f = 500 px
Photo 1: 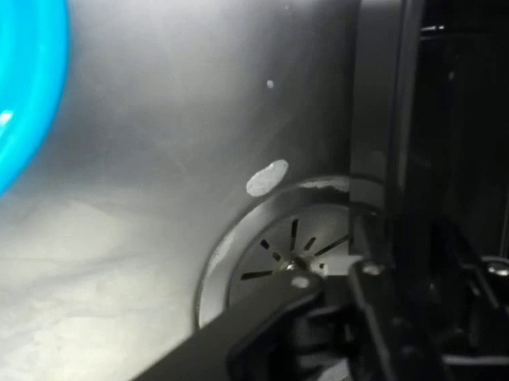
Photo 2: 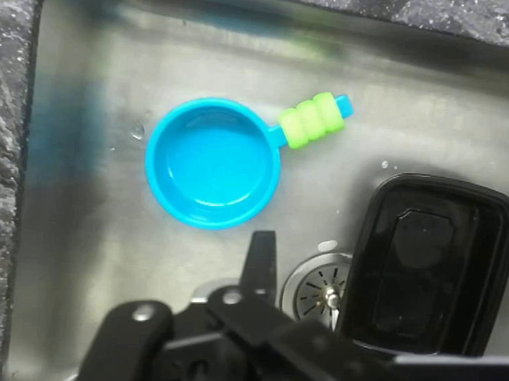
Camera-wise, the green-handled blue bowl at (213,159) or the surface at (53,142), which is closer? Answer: surface at (53,142)
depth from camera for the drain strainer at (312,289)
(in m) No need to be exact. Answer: 0.52
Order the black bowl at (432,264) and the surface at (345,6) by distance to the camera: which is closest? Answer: surface at (345,6)
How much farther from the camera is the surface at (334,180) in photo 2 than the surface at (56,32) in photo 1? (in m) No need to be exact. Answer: 0.37
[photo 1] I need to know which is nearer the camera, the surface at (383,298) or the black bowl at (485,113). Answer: surface at (383,298)
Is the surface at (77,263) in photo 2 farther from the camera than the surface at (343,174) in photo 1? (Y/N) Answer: Y
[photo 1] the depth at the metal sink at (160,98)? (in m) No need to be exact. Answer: 0.18
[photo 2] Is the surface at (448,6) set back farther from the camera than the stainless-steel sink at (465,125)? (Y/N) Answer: N
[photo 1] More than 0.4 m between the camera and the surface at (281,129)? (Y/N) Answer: N
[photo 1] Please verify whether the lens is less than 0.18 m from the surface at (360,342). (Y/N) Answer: Y
